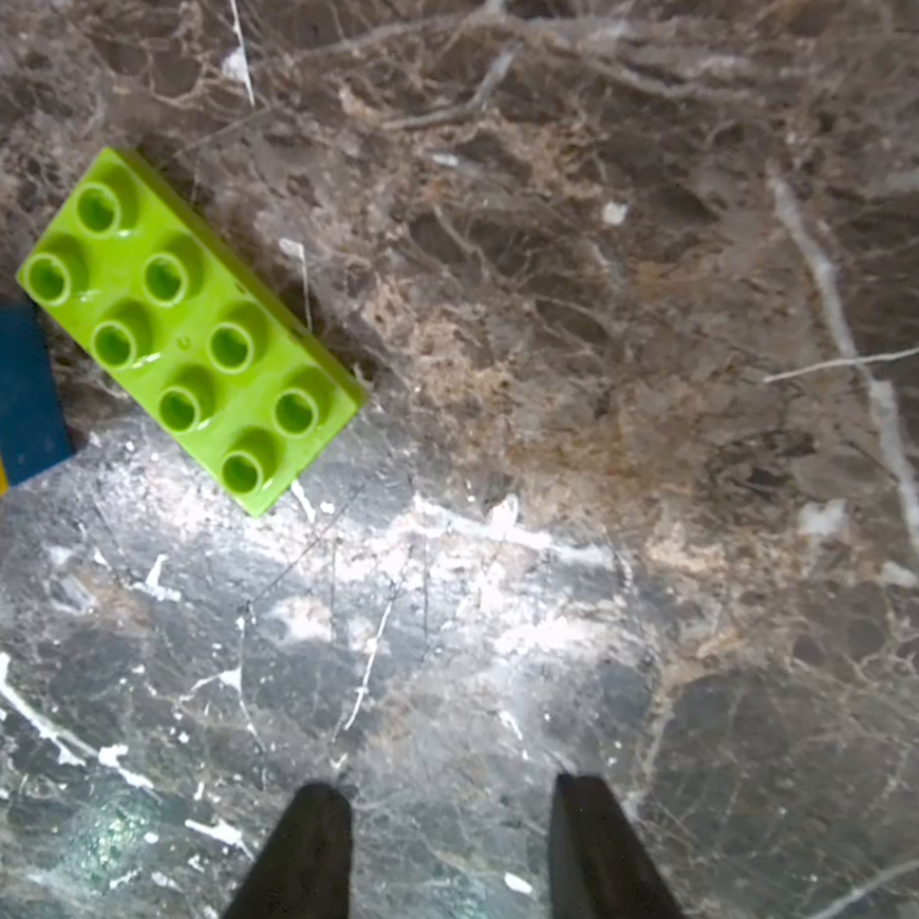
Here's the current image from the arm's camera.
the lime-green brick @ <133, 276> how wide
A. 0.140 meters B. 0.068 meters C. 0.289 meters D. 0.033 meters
D
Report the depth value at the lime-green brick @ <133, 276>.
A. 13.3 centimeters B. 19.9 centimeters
A
